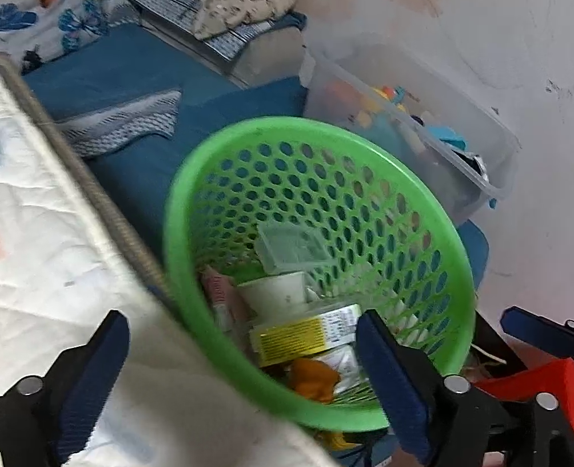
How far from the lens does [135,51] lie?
888mm

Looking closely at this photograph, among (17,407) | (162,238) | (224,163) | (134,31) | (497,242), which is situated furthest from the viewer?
(134,31)

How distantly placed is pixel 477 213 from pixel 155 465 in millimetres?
924

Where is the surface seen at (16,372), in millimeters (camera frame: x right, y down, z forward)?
(-144, 79, 139)

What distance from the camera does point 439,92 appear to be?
2.455ft

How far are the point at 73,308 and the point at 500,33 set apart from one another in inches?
34.32

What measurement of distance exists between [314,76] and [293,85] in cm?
34.1

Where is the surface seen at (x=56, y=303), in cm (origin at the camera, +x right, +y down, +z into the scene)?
(-13.3, 4.2, 17.0)

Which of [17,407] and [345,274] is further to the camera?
[345,274]

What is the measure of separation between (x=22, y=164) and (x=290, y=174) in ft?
0.844

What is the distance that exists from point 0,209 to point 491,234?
1001 mm

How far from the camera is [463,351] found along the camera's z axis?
0.247m

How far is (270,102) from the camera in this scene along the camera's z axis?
865 mm

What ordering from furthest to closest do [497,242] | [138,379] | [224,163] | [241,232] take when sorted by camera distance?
[497,242] → [241,232] → [224,163] → [138,379]

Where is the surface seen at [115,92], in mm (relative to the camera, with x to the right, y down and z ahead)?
(-418, -353, 750)

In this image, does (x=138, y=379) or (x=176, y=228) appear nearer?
(x=138, y=379)

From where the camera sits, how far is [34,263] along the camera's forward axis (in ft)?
0.582

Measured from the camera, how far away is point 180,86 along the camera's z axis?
0.820m

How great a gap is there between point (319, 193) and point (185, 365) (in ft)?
0.847

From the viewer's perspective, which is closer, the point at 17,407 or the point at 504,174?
the point at 17,407

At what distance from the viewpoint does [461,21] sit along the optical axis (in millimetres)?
625

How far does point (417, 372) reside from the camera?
84 mm

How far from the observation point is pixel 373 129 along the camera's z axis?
1.971 feet
